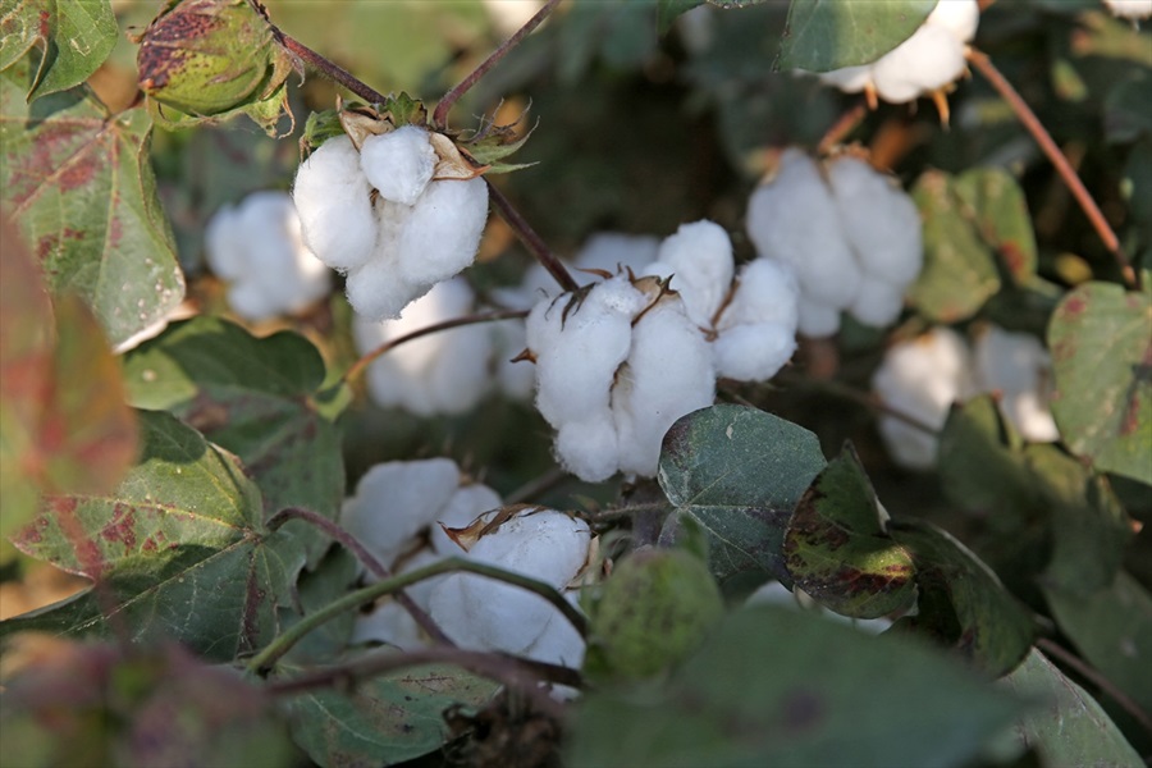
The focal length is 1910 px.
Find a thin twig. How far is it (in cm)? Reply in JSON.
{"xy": [402, 583], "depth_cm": 52.1}
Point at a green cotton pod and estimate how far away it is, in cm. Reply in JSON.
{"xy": [650, 615], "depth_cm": 48.8}
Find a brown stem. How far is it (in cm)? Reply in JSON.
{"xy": [442, 656], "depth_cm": 49.4}
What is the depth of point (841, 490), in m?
0.596
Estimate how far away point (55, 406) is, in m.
0.483
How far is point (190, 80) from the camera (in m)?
0.591
